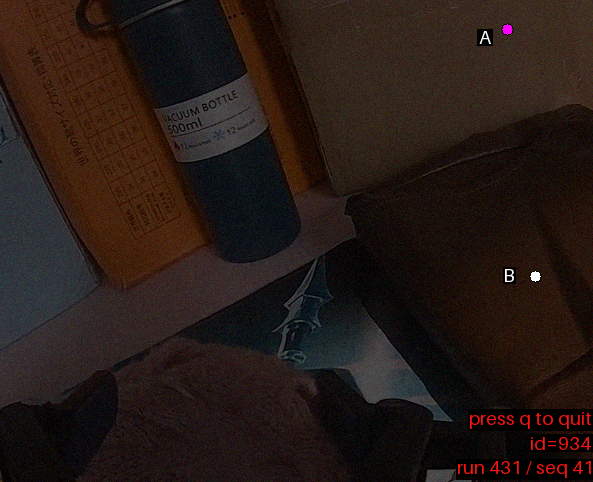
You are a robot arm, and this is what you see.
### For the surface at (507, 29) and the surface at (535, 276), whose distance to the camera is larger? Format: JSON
{"answer": "surface at (507, 29)"}

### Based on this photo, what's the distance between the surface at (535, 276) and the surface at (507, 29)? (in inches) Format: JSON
{"answer_in": 8.9}

